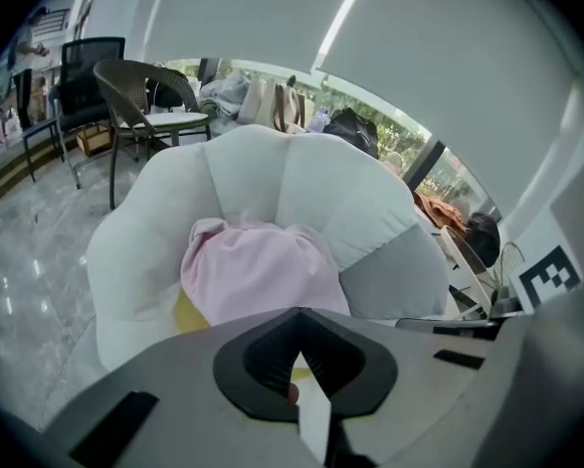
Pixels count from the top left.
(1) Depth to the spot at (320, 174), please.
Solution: 0.410 meters.
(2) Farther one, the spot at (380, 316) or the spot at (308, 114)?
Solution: The spot at (308, 114).
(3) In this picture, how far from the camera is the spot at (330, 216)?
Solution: 0.413 meters.
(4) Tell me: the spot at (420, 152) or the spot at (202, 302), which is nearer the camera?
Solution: The spot at (202, 302).
